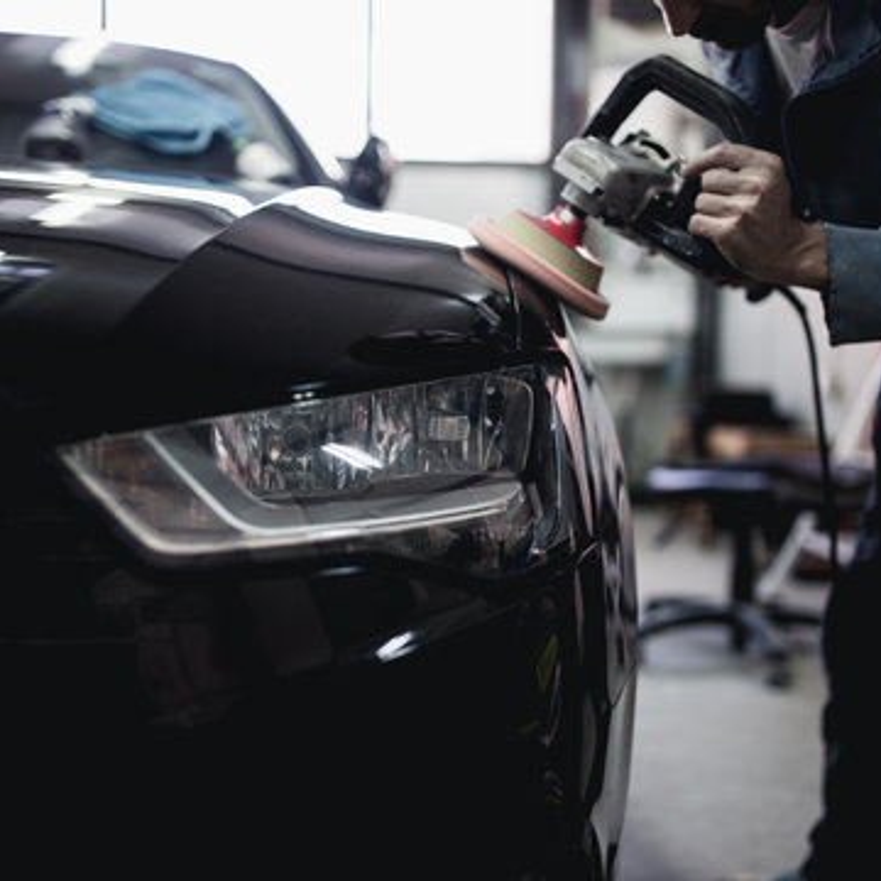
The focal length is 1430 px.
Checking: how far is the blue cloth on car @ [167, 113] from my camera right now? I need it in cm. Just the number. 279
Measure the polisher handle @ [679, 91] to the headlight lens @ [343, 475], straight line. I need it in cm. Just the number. 72
From where this photo was taken, how far away is the polisher handle @ [679, 91]? I need it in cm. Just the number. 172
